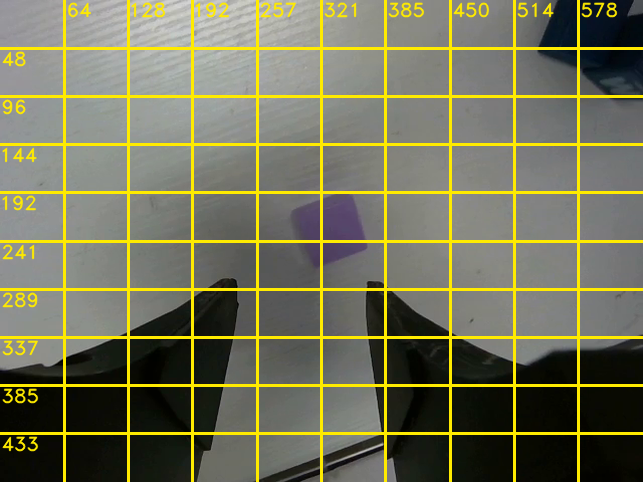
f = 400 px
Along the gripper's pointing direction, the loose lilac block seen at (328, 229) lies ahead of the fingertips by 5 cm.
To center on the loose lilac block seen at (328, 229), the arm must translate right.
